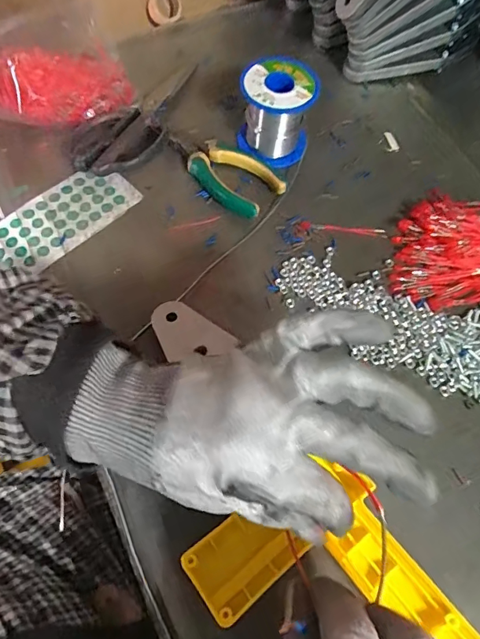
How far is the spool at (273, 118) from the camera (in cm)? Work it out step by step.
Edges: (279, 55), (278, 166)
True span across the line of sight: about 9.7 cm
Span in pixels = sqrt((279 - 278)^2 + (166 - 55)^2) = 111 px
Focal length: about 450 px
Depth = focal length * true span / span in pixels = 450 * 9.7 / 111 = 39.3 cm
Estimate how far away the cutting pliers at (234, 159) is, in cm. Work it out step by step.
Edges: (167, 139), (260, 211)
True span across the line of sight: about 10.1 cm
Span in pixels = sqrt((260 - 167)^2 + (211 - 139)^2) = 118 px
Depth = focal length * true span / span in pixels = 450 * 10.1 / 118 = 38.5 cm
